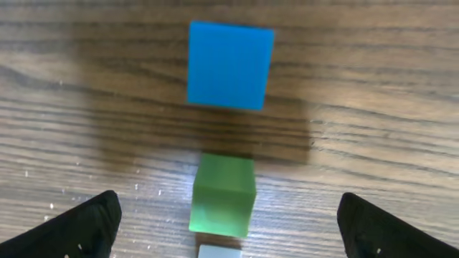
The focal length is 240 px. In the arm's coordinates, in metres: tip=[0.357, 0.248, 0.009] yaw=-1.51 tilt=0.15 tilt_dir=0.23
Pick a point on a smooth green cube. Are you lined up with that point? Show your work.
Smooth green cube: at (224, 195)
Where the gripper would land: (229, 203)
Error right in the picture ≈ -0.002 m
Error up in the picture ≈ 0.005 m
Picture right, in the arm's axes = (cos(yaw), sin(yaw)) = (cos(-1.51), sin(-1.51)) = (0.061, -0.998)
Picture up, in the arm's axes = (-sin(yaw), cos(yaw)) = (0.998, 0.061)
Move = error right × picture right + error up × picture up = -0.002 × (0.061, -0.998) + 0.005 × (0.998, 0.061) = (0.005, 0.002) m
Target = tip + move = (0.357, 0.248) + (0.005, 0.002) = (0.362, 0.250) m
Length of the move = √(0.005² + 0.002²) = 0.005 m
Lined up (within 0.02 m)? 0.005 < 0.02, so yes
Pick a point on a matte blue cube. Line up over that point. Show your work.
Matte blue cube: at (229, 65)
Where the gripper would land: (229, 203)
Error right in the picture ≈ -0.001 m
Error up in the picture ≈ 0.057 m
Picture right, in the arm's axes = (cos(yaw), sin(yaw)) = (cos(-1.51), sin(-1.51)) = (0.061, -0.998)
Picture up, in the arm's axes = (-sin(yaw), cos(yaw)) = (0.998, 0.061)
Move = error right × picture right + error up × picture up = -0.001 × (0.061, -0.998) + 0.057 × (0.998, 0.061) = (0.057, 0.004) m
Target = tip + move = (0.357, 0.248) + (0.057, 0.004) = (0.414, 0.252) m
Length of the move = √(0.057² + 0.004²) = 0.057 m
Lined up before moving (within 0.02 m)? 0.057 ≥ 0.02, so no
